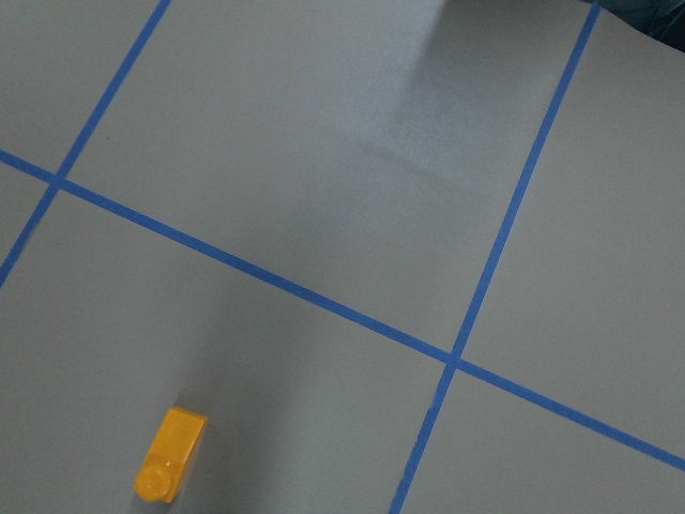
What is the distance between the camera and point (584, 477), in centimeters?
44.7 centimeters

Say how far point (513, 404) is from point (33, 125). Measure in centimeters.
51.4 centimeters

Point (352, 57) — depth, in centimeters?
49.9 centimeters

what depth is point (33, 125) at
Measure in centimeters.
46.1 centimeters

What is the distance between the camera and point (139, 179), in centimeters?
46.1 centimeters

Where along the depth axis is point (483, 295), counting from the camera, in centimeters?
46.8 centimeters

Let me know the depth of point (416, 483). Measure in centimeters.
43.5 centimeters

